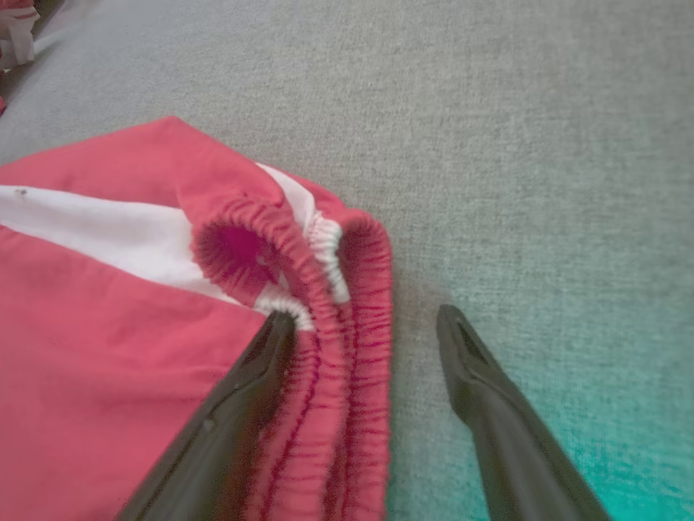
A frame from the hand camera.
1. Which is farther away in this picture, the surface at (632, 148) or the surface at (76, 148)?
Probably the surface at (76, 148).
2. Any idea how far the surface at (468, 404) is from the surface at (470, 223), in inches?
Somewhere around 2.0 inches.
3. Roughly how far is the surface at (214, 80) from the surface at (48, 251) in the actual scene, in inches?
Best guess: 4.2 inches.
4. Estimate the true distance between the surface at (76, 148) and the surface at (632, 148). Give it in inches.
It comes to 8.0 inches.
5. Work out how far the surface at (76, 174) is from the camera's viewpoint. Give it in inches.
5.9 inches or so.
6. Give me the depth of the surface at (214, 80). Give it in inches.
It's roughly 7.1 inches from the lens.
